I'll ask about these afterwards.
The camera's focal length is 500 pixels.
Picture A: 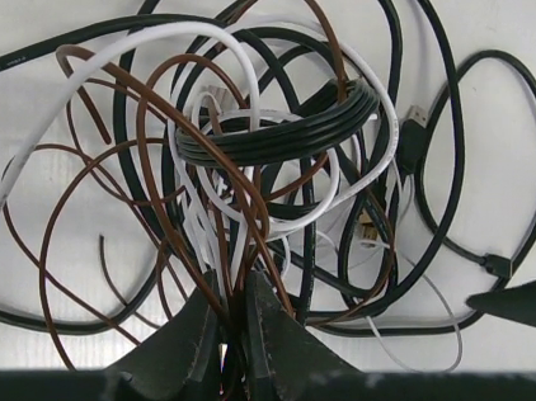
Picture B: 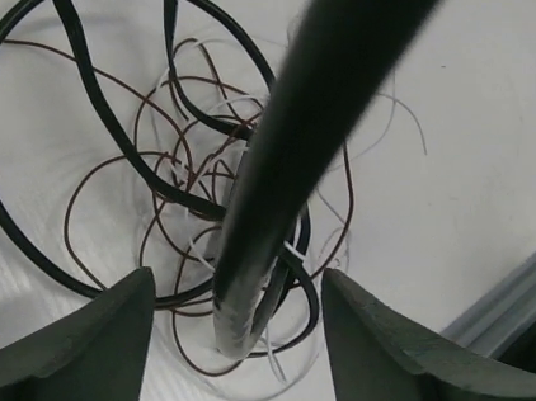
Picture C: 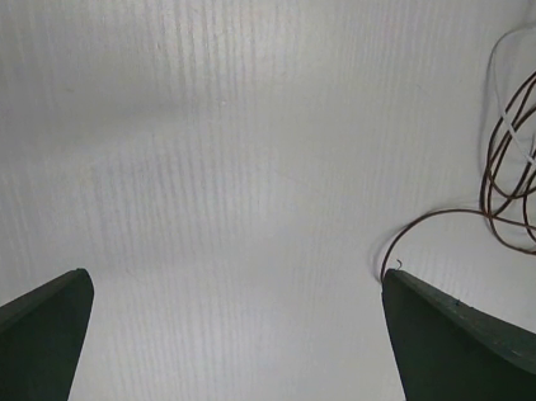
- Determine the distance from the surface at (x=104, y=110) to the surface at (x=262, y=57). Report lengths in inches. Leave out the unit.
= 2.7
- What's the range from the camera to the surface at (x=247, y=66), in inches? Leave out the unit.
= 8.2
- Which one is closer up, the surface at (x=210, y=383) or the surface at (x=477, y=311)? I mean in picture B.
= surface at (x=210, y=383)
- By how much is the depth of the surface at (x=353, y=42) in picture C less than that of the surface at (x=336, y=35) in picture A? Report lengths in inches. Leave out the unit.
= 3.0
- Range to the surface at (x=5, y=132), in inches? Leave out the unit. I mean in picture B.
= 9.2
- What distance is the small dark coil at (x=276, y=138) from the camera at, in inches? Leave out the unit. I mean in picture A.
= 4.9
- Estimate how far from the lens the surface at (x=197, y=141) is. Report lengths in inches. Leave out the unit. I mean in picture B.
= 11.4
